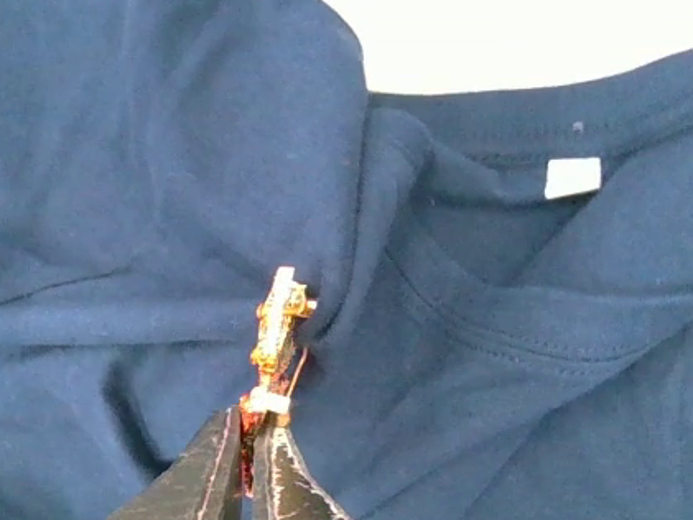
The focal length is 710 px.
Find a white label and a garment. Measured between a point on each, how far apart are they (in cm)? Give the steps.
White label: at (572, 171), depth ≈ 20.0 cm
Garment: at (639, 377), depth ≈ 19.3 cm
Offset across the image ≈ 6.0 cm
Depth offset = 20.0 - 19.3 = 0.7 cm
Straight-line distance = sqrt(offset across the image^2 + depth offset^2) = sqrt(6.0^2 + 0.7^2) = 6.0 cm
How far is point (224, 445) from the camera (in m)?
0.121
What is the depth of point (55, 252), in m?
0.244
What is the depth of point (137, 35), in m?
0.212
